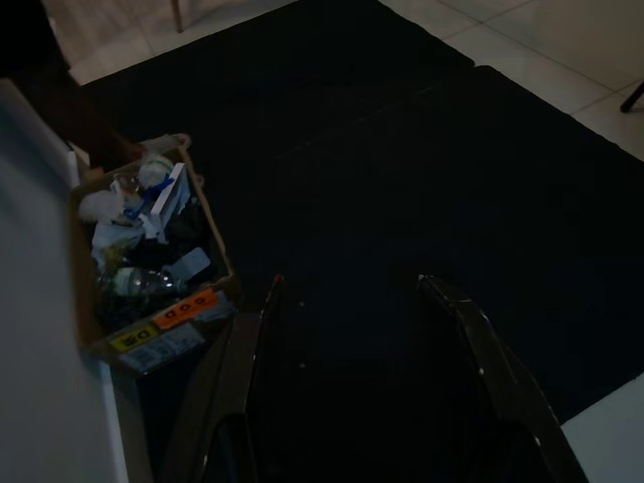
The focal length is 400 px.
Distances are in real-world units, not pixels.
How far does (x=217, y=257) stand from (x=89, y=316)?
247mm

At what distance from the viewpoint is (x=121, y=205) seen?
2.634ft

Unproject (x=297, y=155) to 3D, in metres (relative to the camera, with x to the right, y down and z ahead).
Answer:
(-0.065, -0.225, 1.051)

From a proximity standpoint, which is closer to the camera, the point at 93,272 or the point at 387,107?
the point at 93,272

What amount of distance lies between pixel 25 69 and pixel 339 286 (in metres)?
0.729

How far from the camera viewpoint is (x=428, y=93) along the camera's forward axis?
114.7cm

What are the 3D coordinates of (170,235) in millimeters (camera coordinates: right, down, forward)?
(-296, -10, 782)

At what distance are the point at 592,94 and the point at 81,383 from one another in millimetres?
1330

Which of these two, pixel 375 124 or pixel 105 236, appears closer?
pixel 105 236

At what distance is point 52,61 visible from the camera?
791 millimetres

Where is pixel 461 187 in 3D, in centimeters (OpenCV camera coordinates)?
(32.0, -12.3, 91.6)

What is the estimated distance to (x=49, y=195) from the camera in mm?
871

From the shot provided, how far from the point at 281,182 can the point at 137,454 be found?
24.98 inches

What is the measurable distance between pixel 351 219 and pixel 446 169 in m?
0.269

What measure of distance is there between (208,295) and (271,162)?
478mm

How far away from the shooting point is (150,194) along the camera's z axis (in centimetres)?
80.0

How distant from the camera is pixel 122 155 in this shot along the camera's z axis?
97.9cm

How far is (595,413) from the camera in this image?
618mm

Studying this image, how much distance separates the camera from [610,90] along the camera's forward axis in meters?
1.058

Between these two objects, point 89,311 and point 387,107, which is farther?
point 387,107

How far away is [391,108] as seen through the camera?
1.125m
